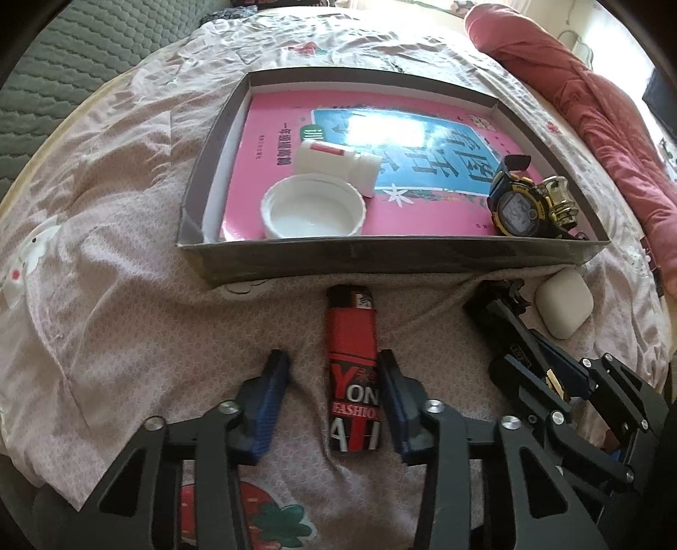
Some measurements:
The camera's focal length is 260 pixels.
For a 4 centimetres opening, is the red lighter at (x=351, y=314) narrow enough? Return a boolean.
true
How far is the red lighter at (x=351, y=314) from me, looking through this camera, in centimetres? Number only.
11.6
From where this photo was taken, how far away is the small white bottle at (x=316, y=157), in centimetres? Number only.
12.8
